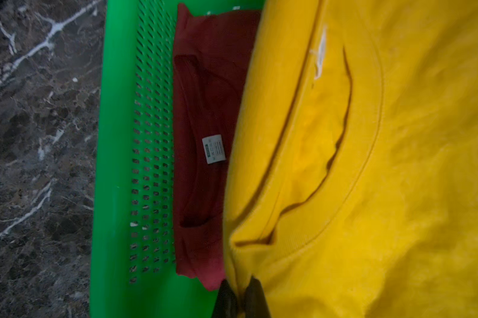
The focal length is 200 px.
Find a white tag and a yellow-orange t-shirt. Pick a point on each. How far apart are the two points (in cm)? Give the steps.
White tag: at (213, 141), depth ≈ 20.0 cm
Yellow-orange t-shirt: at (379, 215), depth ≈ 13.0 cm
Offset across the image ≈ 12.9 cm
Depth offset = 20.0 - 13.0 = 7.0 cm
Distance = sqrt(offset across the image^2 + depth offset^2) = sqrt(12.9^2 + 7.0^2) = 14.7 cm
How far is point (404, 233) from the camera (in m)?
0.13
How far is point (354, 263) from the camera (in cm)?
13.5
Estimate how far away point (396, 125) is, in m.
0.12
